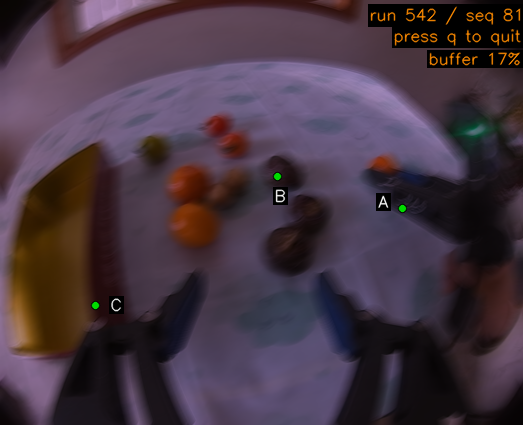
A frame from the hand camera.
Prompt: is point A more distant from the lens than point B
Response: No

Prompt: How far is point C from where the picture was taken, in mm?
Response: 95

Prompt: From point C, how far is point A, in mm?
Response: 240

